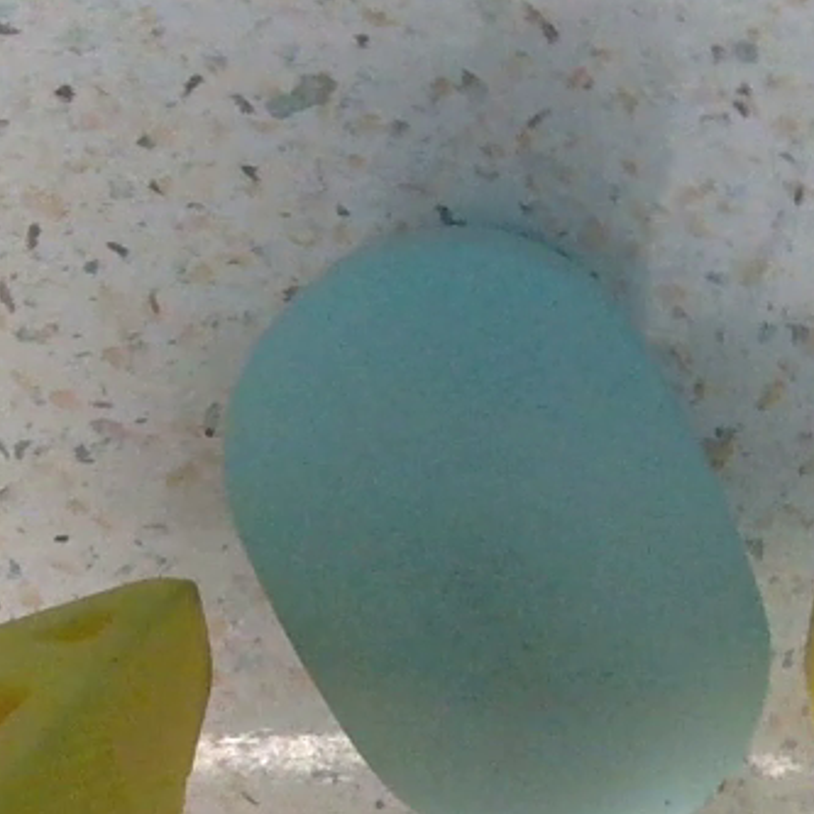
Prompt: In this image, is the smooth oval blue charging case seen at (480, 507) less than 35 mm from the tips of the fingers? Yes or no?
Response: Yes.

